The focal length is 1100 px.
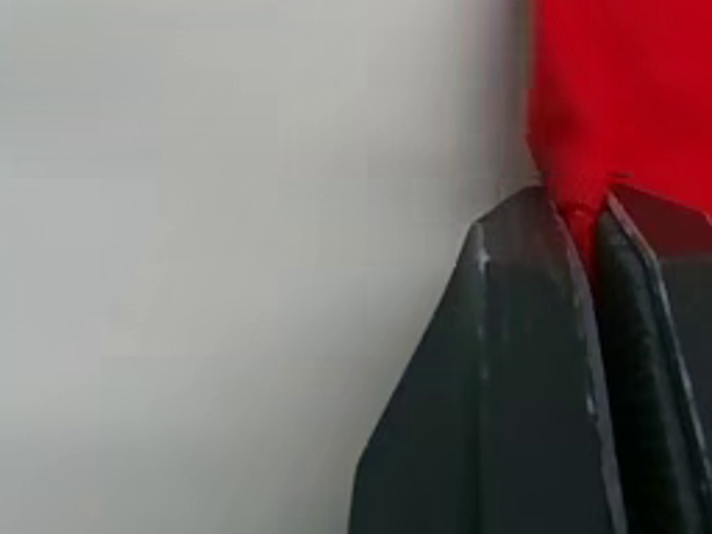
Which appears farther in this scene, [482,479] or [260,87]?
[260,87]

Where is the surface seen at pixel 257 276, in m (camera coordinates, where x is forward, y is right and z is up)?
(0.103, -0.009, -0.001)

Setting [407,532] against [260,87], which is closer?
[407,532]

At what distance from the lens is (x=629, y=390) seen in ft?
0.229

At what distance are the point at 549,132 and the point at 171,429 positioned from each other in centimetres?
4.4

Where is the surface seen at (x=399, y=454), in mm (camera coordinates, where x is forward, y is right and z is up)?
(65, 3, -11)

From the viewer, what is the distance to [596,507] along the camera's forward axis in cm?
5.9

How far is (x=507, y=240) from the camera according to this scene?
0.245 ft

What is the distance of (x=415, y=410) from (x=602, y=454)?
12 mm

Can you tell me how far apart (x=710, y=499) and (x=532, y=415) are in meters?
0.011

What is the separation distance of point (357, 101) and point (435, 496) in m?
0.055

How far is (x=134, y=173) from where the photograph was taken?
0.354ft

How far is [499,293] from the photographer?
69mm

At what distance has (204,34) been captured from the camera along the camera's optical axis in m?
0.113

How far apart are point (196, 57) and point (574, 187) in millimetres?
41

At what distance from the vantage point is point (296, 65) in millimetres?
111

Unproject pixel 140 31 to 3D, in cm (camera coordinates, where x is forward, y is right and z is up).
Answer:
(11.4, -2.2, 2.4)

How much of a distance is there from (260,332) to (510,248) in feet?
0.112

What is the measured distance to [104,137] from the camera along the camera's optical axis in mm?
110

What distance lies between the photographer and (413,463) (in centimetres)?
6.4
